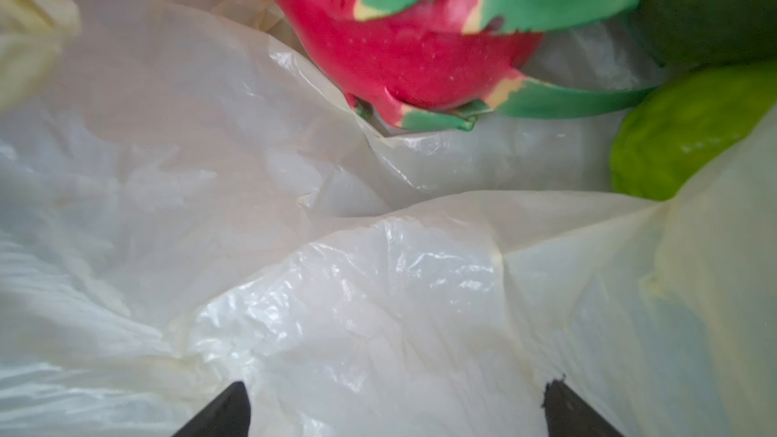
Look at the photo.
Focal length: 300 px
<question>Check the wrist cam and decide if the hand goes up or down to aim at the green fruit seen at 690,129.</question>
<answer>Up</answer>
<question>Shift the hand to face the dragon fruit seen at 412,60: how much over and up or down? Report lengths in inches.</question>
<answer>0.2 in right, then 3.5 in up</answer>
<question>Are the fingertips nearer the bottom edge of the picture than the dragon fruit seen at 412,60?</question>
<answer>Yes</answer>
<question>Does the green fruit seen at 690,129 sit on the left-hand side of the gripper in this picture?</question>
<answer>No</answer>
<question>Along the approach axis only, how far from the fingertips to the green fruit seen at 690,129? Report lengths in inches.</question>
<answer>2.1 in</answer>
